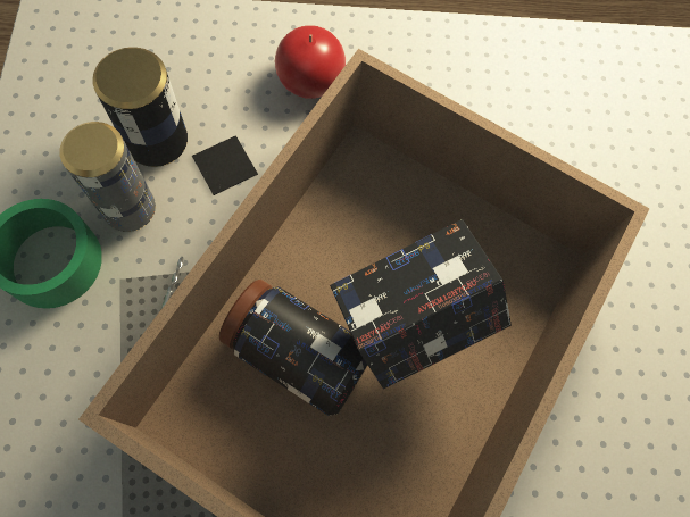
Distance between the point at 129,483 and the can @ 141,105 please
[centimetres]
33.7

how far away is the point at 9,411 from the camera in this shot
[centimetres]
60.2

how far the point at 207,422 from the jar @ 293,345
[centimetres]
12.2

